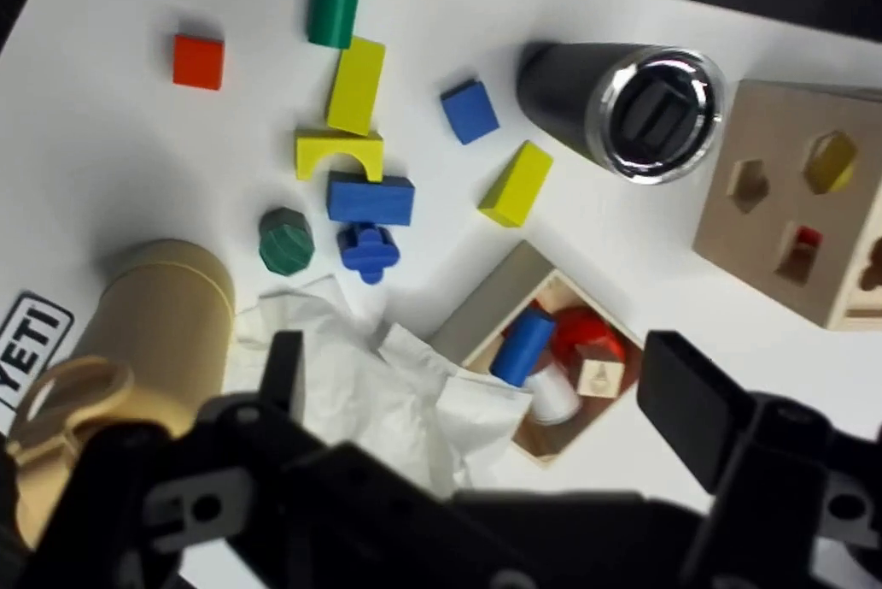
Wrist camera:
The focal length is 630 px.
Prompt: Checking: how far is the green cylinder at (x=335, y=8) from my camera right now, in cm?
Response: Looks like 40.7 centimeters.

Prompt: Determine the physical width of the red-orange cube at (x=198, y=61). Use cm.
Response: Maybe 3.2 centimeters.

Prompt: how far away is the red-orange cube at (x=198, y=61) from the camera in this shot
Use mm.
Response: Somewhere near 408 millimeters.

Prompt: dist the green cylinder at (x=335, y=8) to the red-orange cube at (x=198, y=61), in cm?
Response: approx 9.5 centimeters

